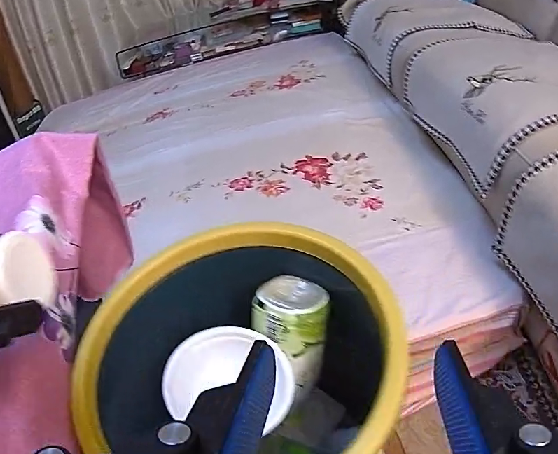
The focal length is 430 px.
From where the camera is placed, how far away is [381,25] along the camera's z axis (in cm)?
147.2

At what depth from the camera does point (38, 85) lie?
259.8 centimetres

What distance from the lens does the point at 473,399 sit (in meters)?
0.082

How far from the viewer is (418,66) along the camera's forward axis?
3.821 feet

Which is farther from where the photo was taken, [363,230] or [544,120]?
[363,230]

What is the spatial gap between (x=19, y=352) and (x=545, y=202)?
773 millimetres

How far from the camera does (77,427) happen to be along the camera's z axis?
24.4 centimetres

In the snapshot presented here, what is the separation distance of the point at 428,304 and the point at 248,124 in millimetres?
1011

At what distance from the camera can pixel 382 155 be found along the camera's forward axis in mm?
1248

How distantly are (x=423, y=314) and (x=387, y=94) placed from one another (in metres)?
1.026

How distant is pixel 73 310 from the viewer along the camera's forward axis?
0.338m

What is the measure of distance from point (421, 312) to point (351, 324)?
540 mm

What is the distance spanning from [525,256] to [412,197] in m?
0.395

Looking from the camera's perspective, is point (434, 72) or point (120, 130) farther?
point (120, 130)

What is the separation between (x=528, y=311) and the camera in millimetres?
785

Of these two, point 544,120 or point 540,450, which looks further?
point 544,120

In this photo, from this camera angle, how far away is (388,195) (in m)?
1.101

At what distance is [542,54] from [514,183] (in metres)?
0.563

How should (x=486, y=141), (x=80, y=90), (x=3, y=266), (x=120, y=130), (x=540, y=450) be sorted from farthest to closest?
(x=80, y=90), (x=120, y=130), (x=486, y=141), (x=3, y=266), (x=540, y=450)

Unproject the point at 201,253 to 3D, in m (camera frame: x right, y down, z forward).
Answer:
(-0.065, 0.022, 0.357)

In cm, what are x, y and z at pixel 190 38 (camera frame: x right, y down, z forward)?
(-56.3, -111.5, 236.7)

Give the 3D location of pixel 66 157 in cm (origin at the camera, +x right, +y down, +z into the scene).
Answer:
(-25.4, -8.2, 46.0)

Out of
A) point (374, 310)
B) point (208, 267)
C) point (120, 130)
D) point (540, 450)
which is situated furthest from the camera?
point (120, 130)
